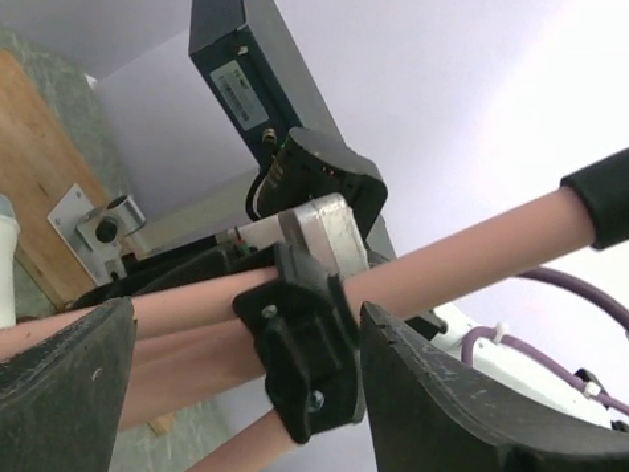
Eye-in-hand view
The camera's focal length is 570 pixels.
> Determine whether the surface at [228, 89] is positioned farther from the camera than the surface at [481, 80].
No.
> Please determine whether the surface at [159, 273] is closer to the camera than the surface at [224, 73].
Yes.
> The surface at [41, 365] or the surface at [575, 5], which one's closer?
surface at [41, 365]
